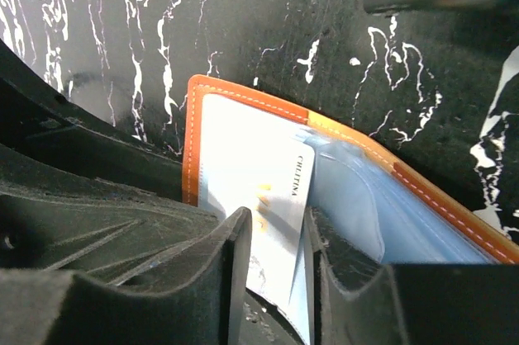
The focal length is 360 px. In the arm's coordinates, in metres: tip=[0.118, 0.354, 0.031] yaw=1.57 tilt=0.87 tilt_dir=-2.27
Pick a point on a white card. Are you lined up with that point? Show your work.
White card: at (258, 181)
Going straight down, the gripper lands at: (281, 211)
Gap right in the picture ≈ -0.012 m
Gap up in the picture ≈ 0.012 m
Picture right, in the arm's axes = (cos(yaw), sin(yaw)) = (cos(1.57), sin(1.57)) = (0.001, 1.000)
Picture up, in the arm's axes = (-sin(yaw), cos(yaw)) = (-1.000, 0.001)
Move = gap right × picture right + gap up × picture up = -0.012 × (0.001, 1.000) + 0.012 × (-1.000, 0.001) = (-0.012, -0.012) m
New position = tip + move = (0.118, 0.354) + (-0.012, -0.012) = (0.106, 0.342) m
Length of the move = √((-0.012)² + (-0.012)²) = 0.017 m
Lined up (within 0.02 m)? 0.017 < 0.02, so yes
